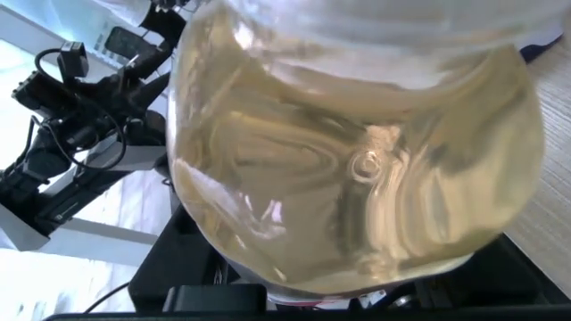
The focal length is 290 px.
What's the depth of point <550, 119> in this frame? Reply in plain English. It's roughly 35.1 cm from the lens.
What distance separates point <548, 69> from the camera? Reply in plain English. Around 37.1 cm.
depth of point <557, 209>
Reply in plain English. 31.4 cm.
In this picture, how far from the camera is point <547, 171>? Reply in plain English. Around 33.2 cm.
